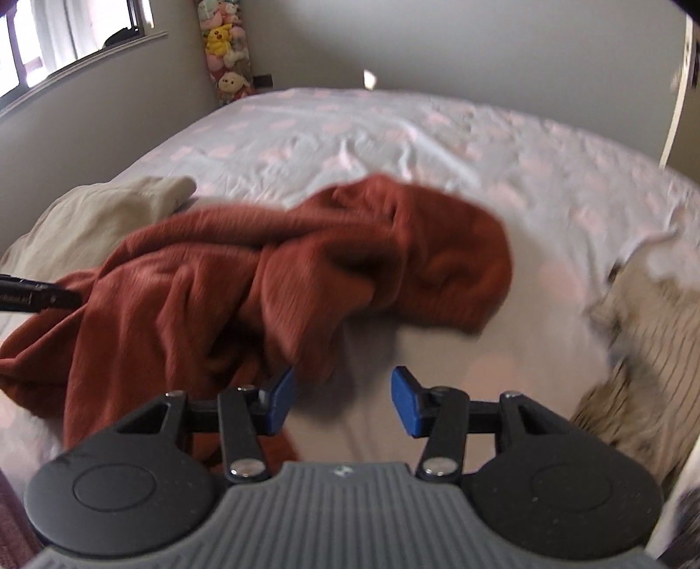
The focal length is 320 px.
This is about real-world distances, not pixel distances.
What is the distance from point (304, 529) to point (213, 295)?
207 millimetres

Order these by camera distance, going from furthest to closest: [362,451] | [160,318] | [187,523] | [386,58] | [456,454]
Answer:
[386,58] → [362,451] → [160,318] → [456,454] → [187,523]

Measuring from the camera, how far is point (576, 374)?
0.877ft

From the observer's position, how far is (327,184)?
510mm

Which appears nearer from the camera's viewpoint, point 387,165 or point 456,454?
point 456,454

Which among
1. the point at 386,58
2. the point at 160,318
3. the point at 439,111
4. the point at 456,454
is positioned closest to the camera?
the point at 456,454

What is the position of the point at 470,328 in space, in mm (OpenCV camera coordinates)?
(128, 34, 317)

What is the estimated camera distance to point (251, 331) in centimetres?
24.2

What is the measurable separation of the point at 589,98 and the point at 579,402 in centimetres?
164.7

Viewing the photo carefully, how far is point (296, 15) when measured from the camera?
1.34 metres

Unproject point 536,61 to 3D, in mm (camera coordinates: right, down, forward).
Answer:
(921, -1125, 1077)

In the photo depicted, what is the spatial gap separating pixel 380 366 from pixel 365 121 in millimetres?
617

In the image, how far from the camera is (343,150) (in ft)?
1.94

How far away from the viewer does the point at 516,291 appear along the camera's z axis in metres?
0.34

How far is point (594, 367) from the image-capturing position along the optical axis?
26.8 cm

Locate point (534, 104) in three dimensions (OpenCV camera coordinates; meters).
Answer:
(0.951, -0.955, 1.243)

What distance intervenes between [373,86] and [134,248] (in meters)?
1.76

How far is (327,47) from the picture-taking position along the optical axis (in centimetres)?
147.2

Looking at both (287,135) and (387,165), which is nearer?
(387,165)

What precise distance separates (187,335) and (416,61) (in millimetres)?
1764

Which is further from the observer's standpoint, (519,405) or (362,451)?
(362,451)

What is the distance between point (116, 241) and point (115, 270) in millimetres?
179

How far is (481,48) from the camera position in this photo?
1.17 meters
